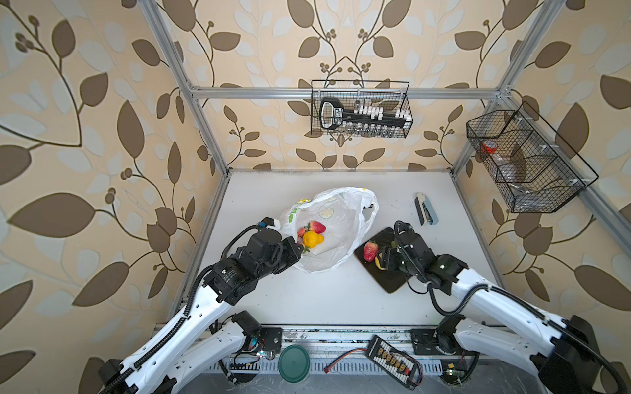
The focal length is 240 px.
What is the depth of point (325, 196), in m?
0.76
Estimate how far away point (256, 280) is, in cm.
51.4
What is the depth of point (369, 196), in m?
0.78
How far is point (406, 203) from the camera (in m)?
1.10
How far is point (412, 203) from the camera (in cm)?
110.2
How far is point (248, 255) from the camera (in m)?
0.52
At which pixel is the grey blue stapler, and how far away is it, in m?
(424, 208), 1.044 m
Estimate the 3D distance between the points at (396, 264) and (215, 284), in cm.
48.8
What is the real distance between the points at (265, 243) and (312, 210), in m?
0.41
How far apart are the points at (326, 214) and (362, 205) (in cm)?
30.2
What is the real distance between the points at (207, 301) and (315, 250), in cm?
53.2
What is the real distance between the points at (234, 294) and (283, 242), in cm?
18.7
